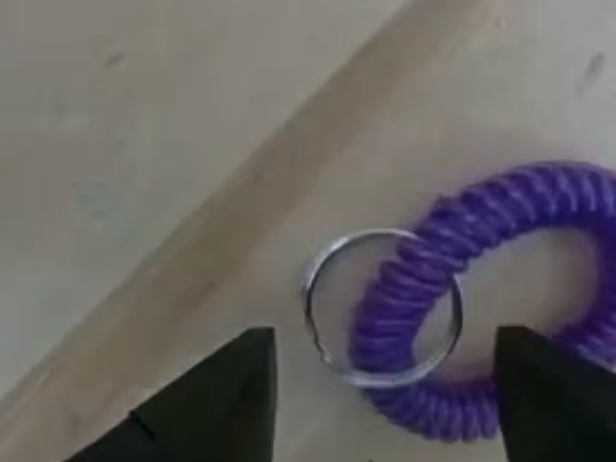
quick check: the spot at pixel 343,387 or the spot at pixel 210,3 closer to cam? Format: JSON
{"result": "spot at pixel 210,3"}
Quick one: depth of the spot at pixel 207,358, in cm? Format: JSON
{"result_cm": 9.2}
How far is the spot at pixel 390,29 from me, looking through this camera, in cm? Format: JSON
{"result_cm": 9.6}
Roughly how far is the spot at pixel 390,29 from the spot at pixel 207,358 in the actual scene, in cm? Format: JSON
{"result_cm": 4.9}
Depth to the spot at pixel 225,305, please. Measure in cm. Format: JSON
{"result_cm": 11.2}
